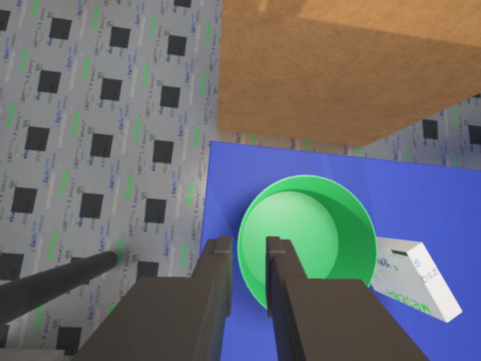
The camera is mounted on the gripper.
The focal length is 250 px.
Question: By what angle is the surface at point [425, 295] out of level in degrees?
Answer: approx. 90 deg

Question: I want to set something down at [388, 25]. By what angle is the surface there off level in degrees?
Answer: approx. 90 deg

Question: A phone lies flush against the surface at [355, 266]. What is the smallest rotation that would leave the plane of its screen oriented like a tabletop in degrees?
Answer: approx. 81 deg

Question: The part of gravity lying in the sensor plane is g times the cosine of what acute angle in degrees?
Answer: approx. 80 deg

